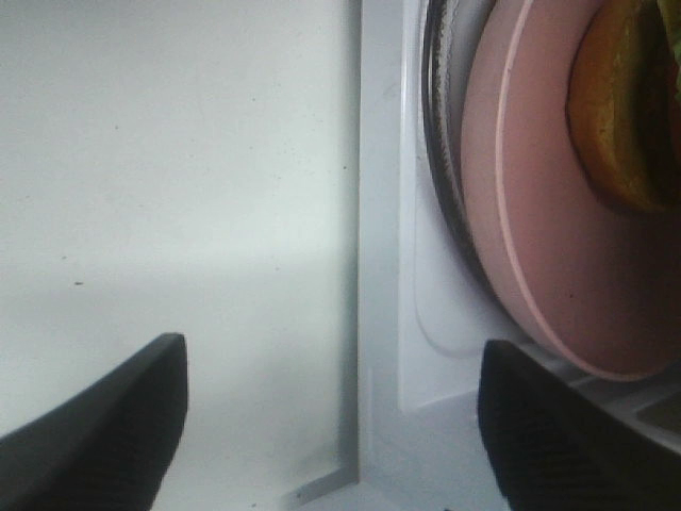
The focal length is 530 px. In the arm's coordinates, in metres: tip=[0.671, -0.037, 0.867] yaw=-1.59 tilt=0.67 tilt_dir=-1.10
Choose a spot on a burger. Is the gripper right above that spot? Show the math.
Burger: at (617, 118)
Going straight down, the gripper lands at: (195, 308)
Error right in the picture: about 0.143 m
Error up in the picture: about 0.072 m
Picture right, in the arm's axes = (cos(yaw), sin(yaw)) = (cos(-1.59), sin(-1.59)) = (-0.019, -1.000)
Picture up, in the arm's axes = (-sin(yaw), cos(yaw)) = (1.000, -0.019)
Move = error right * picture right + error up * picture up = 0.143 * (-0.019, -1.000) + 0.072 * (1.000, -0.019) = (0.069, -0.144) m
New position = tip + move = (0.671, -0.037) + (0.069, -0.144) = (0.740, -0.181) m
Distance to move = sqrt(0.069^2 + (-0.144)^2) = 0.160 m
Lined up (within 0.02 m)? 0.160 >= 0.02, so no
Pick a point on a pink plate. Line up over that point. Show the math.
Pink plate: at (543, 245)
Going straight down, the gripper lands at: (195, 308)
Error right in the picture: about 0.132 m
Error up in the picture: about 0.021 m
Picture right, in the arm's axes = (cos(yaw), sin(yaw)) = (cos(-1.59), sin(-1.59)) = (-0.019, -1.000)
Picture up, in the arm's axes = (-sin(yaw), cos(yaw)) = (1.000, -0.019)
Move = error right * picture right + error up * picture up = 0.132 * (-0.019, -1.000) + 0.021 * (1.000, -0.019) = (0.018, -0.132) m
New position = tip + move = (0.671, -0.037) + (0.018, -0.132) = (0.689, -0.169) m
Distance to move = sqrt(0.018^2 + (-0.132)^2) = 0.133 m
Lined up before the move (within 0.02 m)? 0.133 >= 0.02, so no
